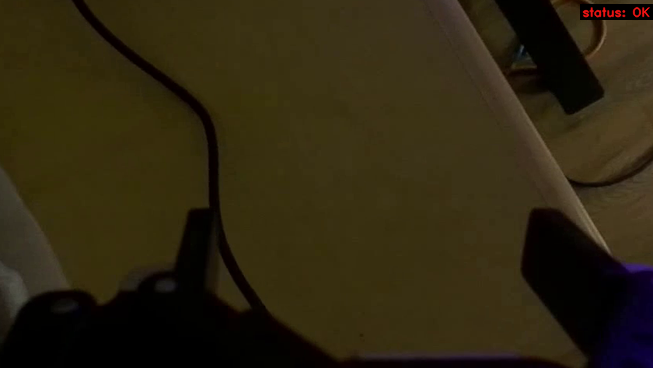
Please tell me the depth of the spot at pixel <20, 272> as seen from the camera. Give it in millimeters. Around 452 mm.
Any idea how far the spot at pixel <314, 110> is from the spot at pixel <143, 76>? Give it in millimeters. Looks like 146 mm.
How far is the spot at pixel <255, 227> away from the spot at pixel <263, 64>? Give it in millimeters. Around 133 mm.
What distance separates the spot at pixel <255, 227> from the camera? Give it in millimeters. It's about 455 mm away.
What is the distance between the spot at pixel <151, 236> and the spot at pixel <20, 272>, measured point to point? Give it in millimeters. Somewhere around 114 mm.
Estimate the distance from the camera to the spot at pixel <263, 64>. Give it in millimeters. I'd say 460 mm.
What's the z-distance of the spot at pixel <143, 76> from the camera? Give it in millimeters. Somewhere near 463 mm.
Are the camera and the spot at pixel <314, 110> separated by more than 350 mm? Yes.
